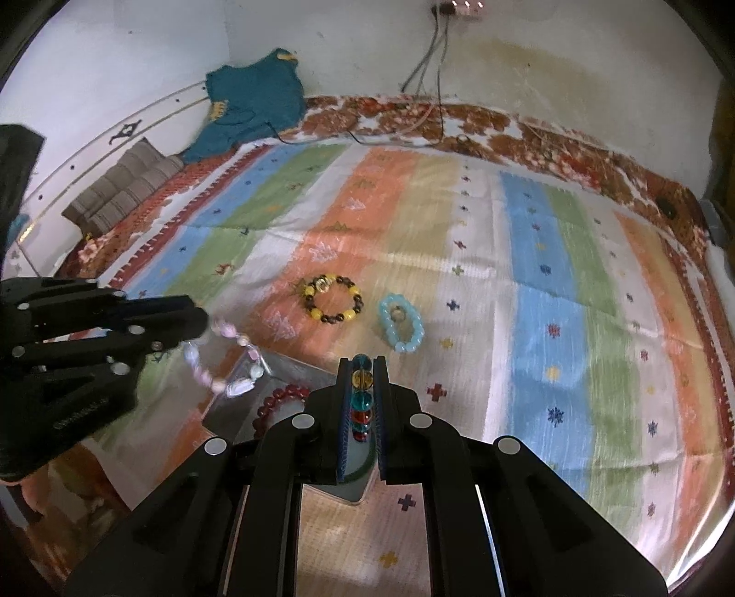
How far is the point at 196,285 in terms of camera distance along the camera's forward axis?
368 millimetres

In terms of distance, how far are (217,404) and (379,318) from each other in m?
0.199

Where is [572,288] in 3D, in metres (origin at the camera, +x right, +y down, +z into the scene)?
(0.308, -0.017, 0.341)

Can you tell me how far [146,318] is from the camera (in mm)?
103

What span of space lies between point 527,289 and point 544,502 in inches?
13.64

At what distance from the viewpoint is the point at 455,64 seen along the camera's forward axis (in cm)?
66.5

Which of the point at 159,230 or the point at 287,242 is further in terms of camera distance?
the point at 159,230

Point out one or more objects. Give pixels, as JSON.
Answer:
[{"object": "dark red beaded bracelet", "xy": [280, 400]}]

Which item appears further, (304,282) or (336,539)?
(304,282)

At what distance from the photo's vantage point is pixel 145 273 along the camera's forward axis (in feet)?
1.274

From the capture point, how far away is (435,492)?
0.170 ft

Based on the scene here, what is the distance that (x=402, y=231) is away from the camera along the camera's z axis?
1.392ft

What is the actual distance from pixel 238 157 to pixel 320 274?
0.553 metres

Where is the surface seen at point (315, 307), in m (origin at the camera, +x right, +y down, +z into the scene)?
(-0.061, 0.009, 0.336)

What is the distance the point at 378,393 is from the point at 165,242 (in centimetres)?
55.3

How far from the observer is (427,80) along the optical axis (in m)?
0.748

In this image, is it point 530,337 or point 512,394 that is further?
point 530,337

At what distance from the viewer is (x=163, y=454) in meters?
0.201
